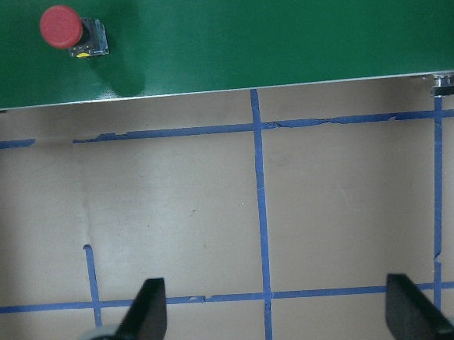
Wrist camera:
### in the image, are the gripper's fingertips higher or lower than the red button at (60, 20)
lower

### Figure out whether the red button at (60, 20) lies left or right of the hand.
left

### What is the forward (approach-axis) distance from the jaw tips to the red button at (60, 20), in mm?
202

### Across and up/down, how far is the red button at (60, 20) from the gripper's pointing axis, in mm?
190 to the left, 162 up

